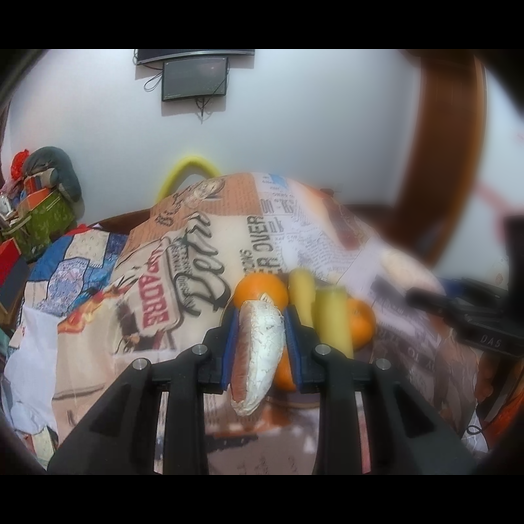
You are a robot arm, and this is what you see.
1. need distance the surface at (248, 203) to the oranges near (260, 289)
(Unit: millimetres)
Just about 325 mm.
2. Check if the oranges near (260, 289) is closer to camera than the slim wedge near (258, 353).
no
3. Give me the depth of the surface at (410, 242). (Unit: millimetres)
1584 mm or so.
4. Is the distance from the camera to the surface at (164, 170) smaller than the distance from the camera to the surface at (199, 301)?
no
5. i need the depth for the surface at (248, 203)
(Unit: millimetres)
Somewhere near 493 mm.
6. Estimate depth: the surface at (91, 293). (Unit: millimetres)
The surface at (91, 293) sits about 460 mm away.
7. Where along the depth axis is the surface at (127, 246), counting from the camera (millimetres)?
Close to 463 mm.
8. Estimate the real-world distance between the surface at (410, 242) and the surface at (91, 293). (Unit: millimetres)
About 2310 mm, straight-line.
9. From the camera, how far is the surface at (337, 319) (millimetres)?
It's roughly 185 mm from the lens.
